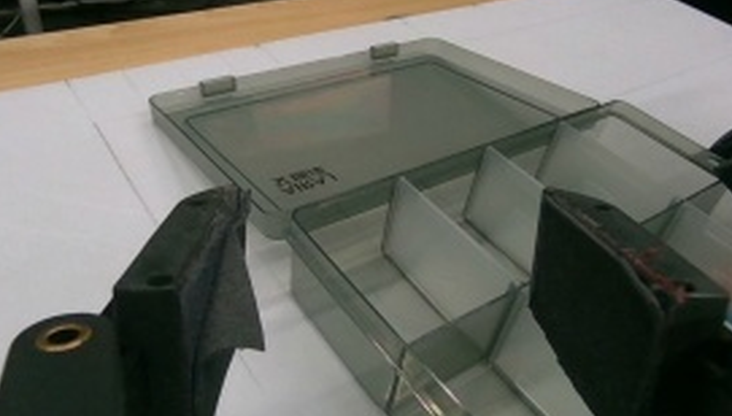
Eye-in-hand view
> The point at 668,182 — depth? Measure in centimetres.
Roughly 27.8 cm
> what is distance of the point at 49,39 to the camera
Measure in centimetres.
Roughly 38.9 cm
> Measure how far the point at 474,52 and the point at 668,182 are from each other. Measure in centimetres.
Roughly 15.2 cm
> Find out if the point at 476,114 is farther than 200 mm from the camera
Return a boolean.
True
